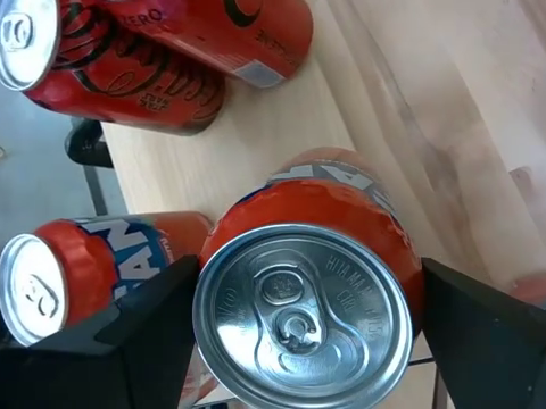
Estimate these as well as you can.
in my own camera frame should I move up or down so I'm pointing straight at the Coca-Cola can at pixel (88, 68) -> Up.
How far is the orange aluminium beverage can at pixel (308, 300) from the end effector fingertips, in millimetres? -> 22 millimeters.
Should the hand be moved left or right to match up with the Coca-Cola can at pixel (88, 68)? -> Left.
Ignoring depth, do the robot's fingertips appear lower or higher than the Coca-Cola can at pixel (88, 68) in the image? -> Lower.
